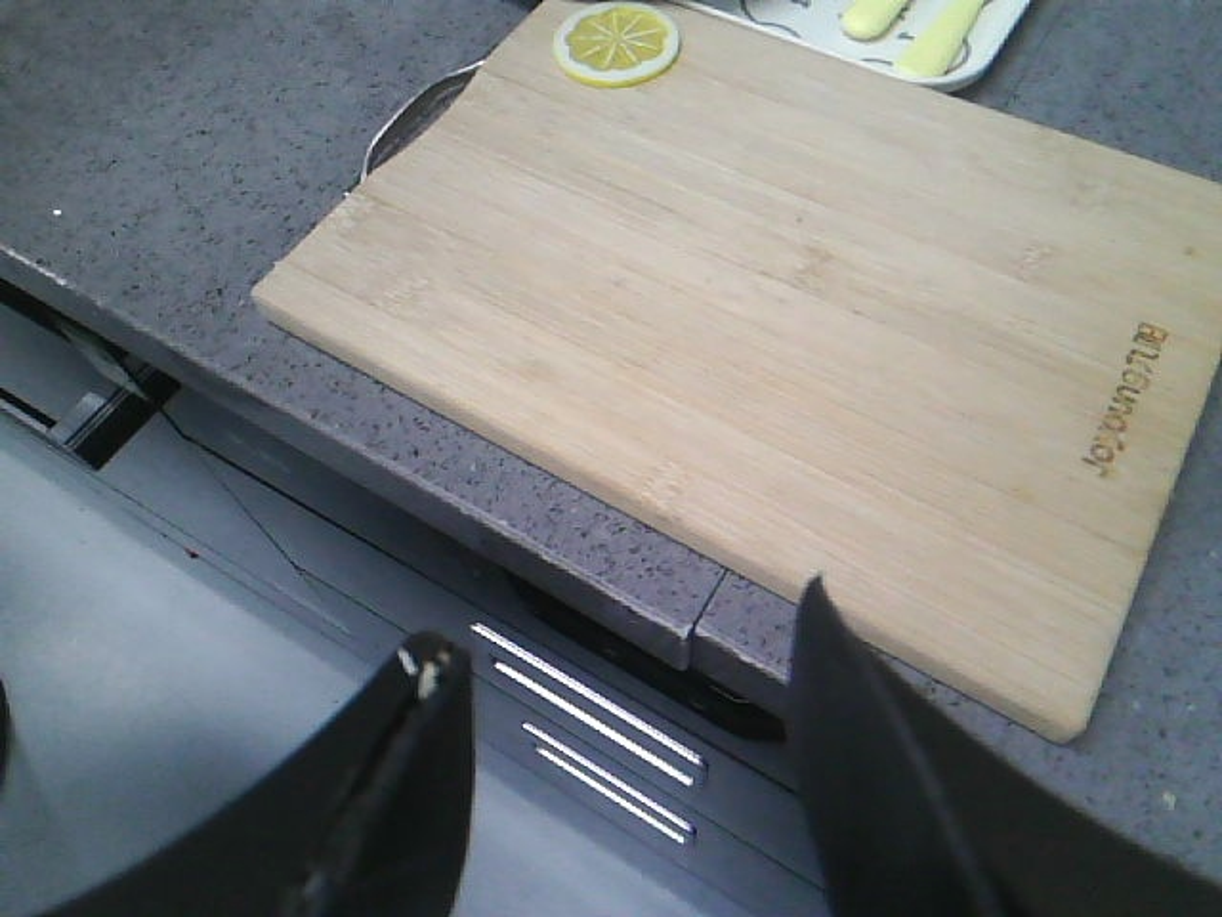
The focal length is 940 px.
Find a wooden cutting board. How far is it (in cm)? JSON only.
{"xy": [863, 329], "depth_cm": 34.9}
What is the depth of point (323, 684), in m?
1.152
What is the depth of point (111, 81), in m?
0.468
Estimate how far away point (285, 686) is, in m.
1.153
